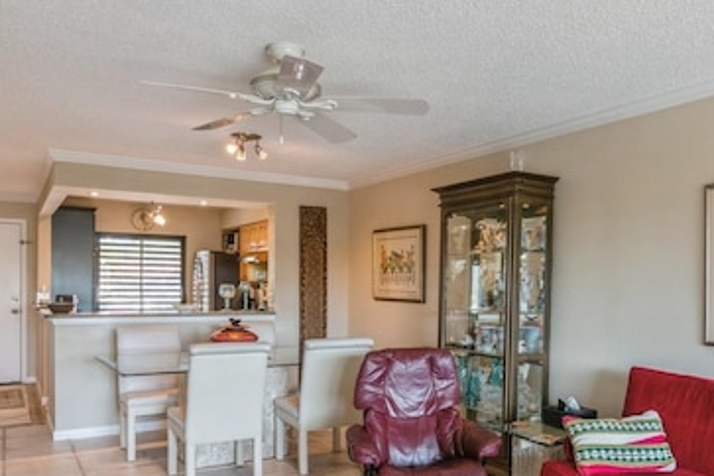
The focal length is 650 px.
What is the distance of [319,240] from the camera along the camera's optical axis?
701 centimetres

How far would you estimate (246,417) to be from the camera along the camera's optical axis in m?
4.43

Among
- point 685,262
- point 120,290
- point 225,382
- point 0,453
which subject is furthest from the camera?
point 120,290

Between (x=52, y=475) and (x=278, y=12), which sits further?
(x=52, y=475)

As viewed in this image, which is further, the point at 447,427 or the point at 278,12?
the point at 447,427

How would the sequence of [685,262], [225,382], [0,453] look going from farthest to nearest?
[0,453] → [225,382] → [685,262]

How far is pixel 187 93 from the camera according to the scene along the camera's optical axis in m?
3.99

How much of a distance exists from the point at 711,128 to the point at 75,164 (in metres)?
4.94

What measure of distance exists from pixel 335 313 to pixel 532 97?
152 inches

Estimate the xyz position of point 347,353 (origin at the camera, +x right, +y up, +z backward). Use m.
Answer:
(-0.06, -0.85, -4.72)

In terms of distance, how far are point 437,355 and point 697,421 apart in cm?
153

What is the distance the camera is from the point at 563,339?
4.19 m

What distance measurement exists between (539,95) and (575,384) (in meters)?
1.85

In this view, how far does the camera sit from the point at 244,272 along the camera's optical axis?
9.48m

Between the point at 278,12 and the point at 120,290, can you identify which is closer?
the point at 278,12

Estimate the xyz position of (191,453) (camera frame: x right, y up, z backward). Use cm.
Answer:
(-107, -142, -427)

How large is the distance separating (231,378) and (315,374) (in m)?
0.62

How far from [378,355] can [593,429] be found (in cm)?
135

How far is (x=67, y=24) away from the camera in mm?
3040

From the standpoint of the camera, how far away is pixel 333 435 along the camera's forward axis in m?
5.35

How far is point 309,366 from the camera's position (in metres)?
4.63

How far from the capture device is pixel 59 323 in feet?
19.4

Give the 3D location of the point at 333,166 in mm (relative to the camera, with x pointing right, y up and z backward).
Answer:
(-200, 659, -6273)
